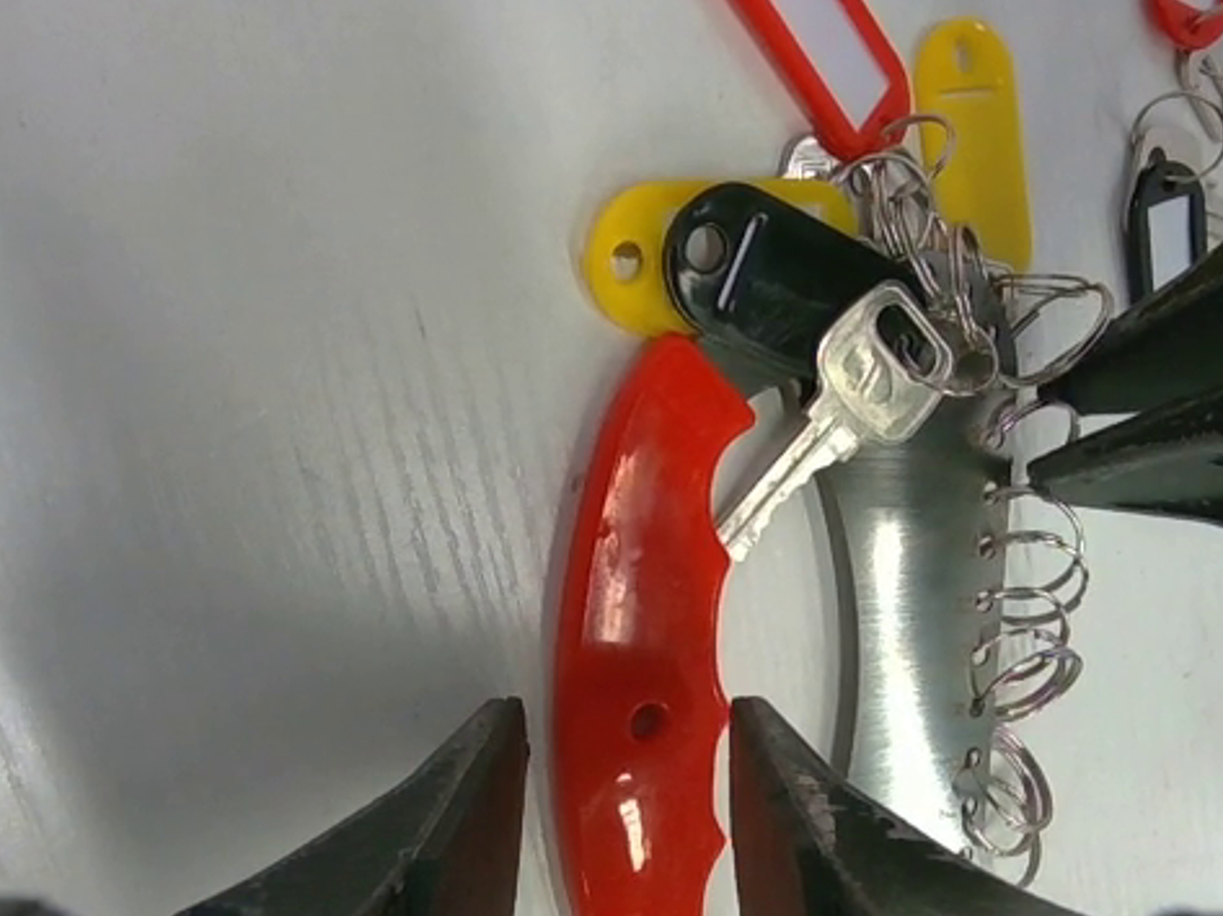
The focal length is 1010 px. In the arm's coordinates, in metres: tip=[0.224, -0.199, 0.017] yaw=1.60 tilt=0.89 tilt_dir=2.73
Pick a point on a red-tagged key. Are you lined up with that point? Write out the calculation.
Red-tagged key: pixel (808, 19)
Where the gripper would land, going straight down: (605, 711)
Error right in the image: about 0.037 m
Error up in the image: about 0.108 m
Image right, in the arm's axes = (cos(yaw), sin(yaw)) = (cos(1.60), sin(1.60)) = (-0.029, 1.000)
Image up, in the arm's axes = (-sin(yaw), cos(yaw)) = (-1.000, -0.029)
Move = error right * image right + error up * image up = 0.037 * (-0.029, 1.000) + 0.108 * (-1.000, -0.029) = (-0.109, 0.034) m
Target = tip + move = (0.224, -0.199) + (-0.109, 0.034) = (0.115, -0.165) m
Distance to move = sqrt((-0.109)^2 + 0.034^2) = 0.114 m
Lined up (within 0.02 m)? 0.114 >= 0.02, so no
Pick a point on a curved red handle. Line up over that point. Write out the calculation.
Curved red handle: pixel (639, 707)
Where the gripper would land, going straight down: (605, 711)
Error right in the image: about 0.006 m
Error up in the image: about 0.000 m
Image right, in the arm's axes = (cos(yaw), sin(yaw)) = (cos(1.60), sin(1.60)) = (-0.029, 1.000)
Image up, in the arm's axes = (-sin(yaw), cos(yaw)) = (-1.000, -0.029)
Move = error right * image right + error up * image up = 0.006 * (-0.029, 1.000) + 0.000 * (-1.000, -0.029) = (0.000, 0.006) m
Target = tip + move = (0.224, -0.199) + (0.000, 0.006) = (0.224, -0.193) m
Distance to move = sqrt(0.000^2 + 0.006^2) = 0.006 m
Lined up before the move (within 0.02 m)? 0.006 < 0.02, so yes
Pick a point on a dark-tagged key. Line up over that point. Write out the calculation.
Dark-tagged key: pixel (761, 278)
Where the gripper would land, going straight down: (605, 711)
Error right in the image: about 0.023 m
Error up in the image: about 0.064 m
Image right, in the arm's axes = (cos(yaw), sin(yaw)) = (cos(1.60), sin(1.60)) = (-0.029, 1.000)
Image up, in the arm's axes = (-sin(yaw), cos(yaw)) = (-1.000, -0.029)
Move = error right * image right + error up * image up = 0.023 * (-0.029, 1.000) + 0.064 * (-1.000, -0.029) = (-0.065, 0.021) m
Target = tip + move = (0.224, -0.199) + (-0.065, 0.021) = (0.159, -0.178) m
Distance to move = sqrt((-0.065)^2 + 0.021^2) = 0.068 m
Lined up before the move (within 0.02 m)? 0.068 >= 0.02, so no
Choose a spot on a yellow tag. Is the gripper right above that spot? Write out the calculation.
Yellow tag: pixel (963, 73)
Where the gripper would land, going straight down: (605, 711)
Error right in the image: about 0.070 m
Error up in the image: about 0.106 m
Image right, in the arm's axes = (cos(yaw), sin(yaw)) = (cos(1.60), sin(1.60)) = (-0.029, 1.000)
Image up, in the arm's axes = (-sin(yaw), cos(yaw)) = (-1.000, -0.029)
Move = error right * image right + error up * image up = 0.070 * (-0.029, 1.000) + 0.106 * (-1.000, -0.029) = (-0.108, 0.067) m
Target = tip + move = (0.224, -0.199) + (-0.108, 0.067) = (0.116, -0.132) m
Distance to move = sqrt((-0.108)^2 + 0.067^2) = 0.127 m
Lined up (within 0.02 m)? 0.127 >= 0.02, so no
